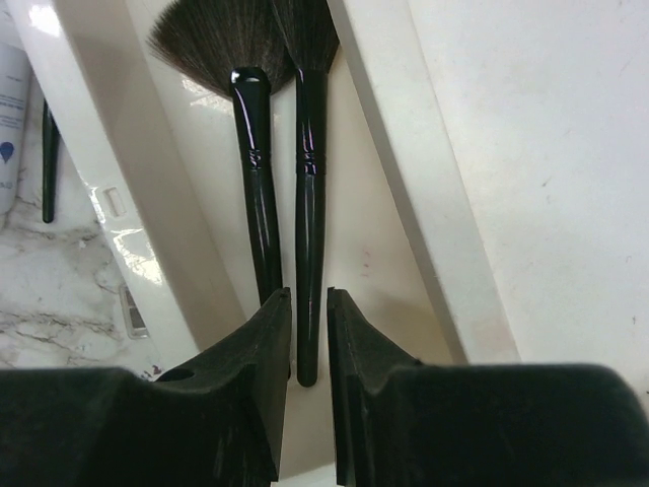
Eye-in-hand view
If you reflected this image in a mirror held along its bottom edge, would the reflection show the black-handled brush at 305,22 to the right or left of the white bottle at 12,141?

right

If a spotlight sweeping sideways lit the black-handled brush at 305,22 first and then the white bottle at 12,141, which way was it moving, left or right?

left

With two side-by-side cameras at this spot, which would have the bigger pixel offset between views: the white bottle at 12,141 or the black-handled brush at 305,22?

the black-handled brush

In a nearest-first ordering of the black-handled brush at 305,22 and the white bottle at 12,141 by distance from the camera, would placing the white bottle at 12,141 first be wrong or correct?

wrong

